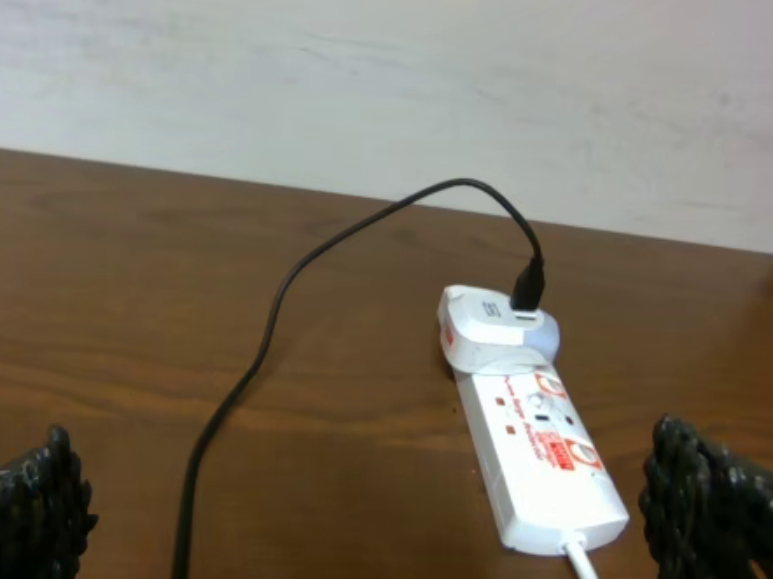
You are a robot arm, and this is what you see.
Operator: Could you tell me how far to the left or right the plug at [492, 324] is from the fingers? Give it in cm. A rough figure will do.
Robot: 8 centimeters to the right, roughly.
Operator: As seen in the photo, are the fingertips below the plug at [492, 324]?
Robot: Yes.
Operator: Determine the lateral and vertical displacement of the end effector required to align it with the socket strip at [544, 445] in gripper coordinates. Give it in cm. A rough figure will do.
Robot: It's 10 centimeters to the right and 13 centimeters down.
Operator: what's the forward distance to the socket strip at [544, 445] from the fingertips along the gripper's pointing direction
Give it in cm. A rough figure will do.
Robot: Approx. 17 centimeters.
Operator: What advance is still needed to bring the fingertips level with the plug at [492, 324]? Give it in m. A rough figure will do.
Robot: 0.23 meters ahead.
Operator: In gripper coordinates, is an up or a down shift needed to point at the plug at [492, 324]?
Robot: In the tool frame, pointing straight at the plug at [492, 324] requires the gripper to move down.
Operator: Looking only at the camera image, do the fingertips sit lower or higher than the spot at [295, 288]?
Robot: In the camera image, the fingertips appear lower than the spot at [295, 288].
